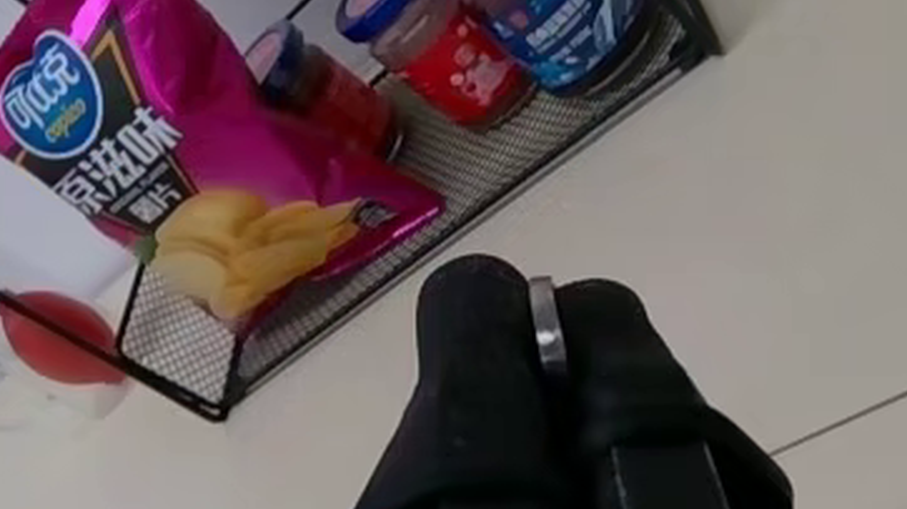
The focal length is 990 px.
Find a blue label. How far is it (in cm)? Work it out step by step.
Pixel: (48, 104)
Opposite edges: (20, 68), (94, 142)
Apparent span = √((94 − 20)² + (142 − 68)²) = 105 px
True span ≈ 4.5 cm
Distance from the camera = focal length × true span / apparent span = 990 × 4.5 / 105 = 42.4 cm
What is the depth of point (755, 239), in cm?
29.9
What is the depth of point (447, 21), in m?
0.418
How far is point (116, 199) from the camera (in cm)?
42.7
